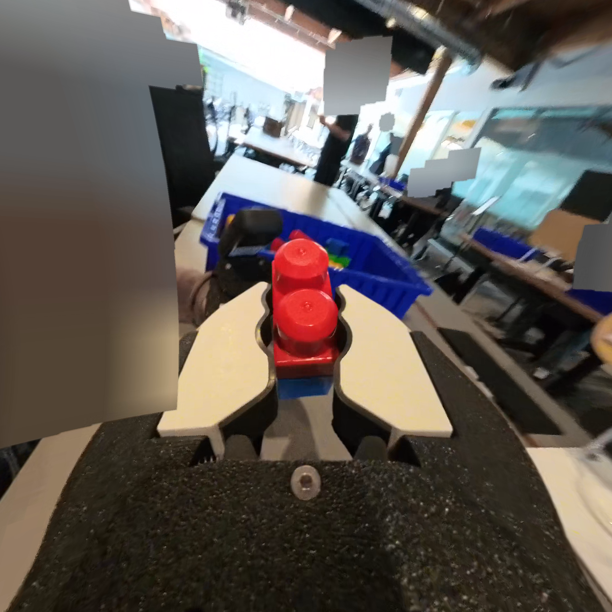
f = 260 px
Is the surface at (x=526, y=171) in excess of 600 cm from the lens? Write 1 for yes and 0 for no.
0
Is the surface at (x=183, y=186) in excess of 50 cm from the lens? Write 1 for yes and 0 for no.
1
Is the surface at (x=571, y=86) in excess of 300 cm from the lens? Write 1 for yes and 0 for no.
1
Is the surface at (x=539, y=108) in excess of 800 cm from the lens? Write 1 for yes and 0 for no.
0
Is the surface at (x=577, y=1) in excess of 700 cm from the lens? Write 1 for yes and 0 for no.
0
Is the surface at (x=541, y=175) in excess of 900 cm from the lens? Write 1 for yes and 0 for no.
0
